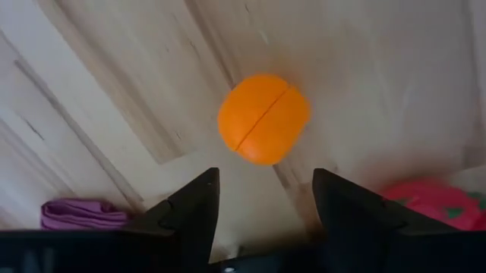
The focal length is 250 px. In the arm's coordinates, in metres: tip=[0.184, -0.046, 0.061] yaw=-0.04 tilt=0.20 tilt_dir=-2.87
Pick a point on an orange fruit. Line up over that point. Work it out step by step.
Orange fruit: pixel (263, 116)
Going straight down, the gripper lands at: (273, 153)
Gap right in the picture ≈ -0.006 m
Gap up in the picture ≈ 0.020 m
Picture right, in the arm's axes = (cos(yaw), sin(yaw)) = (cos(-0.04), sin(-0.04)) = (0.999, -0.040)
Picture up, in the arm's axes = (-sin(yaw), cos(yaw)) = (0.040, 0.999)
Move = gap right × picture right + gap up × picture up = -0.006 × (0.999, -0.040) + 0.020 × (0.040, 0.999) = (-0.005, 0.020) m
Goal = tip + move = (0.184, -0.046) + (-0.005, 0.020) = (0.179, -0.026) m
Length of the move = √((-0.005)² + 0.020²) = 0.021 m
Lined up before moving (within 0.02 m)? 0.021 ≥ 0.02, so no
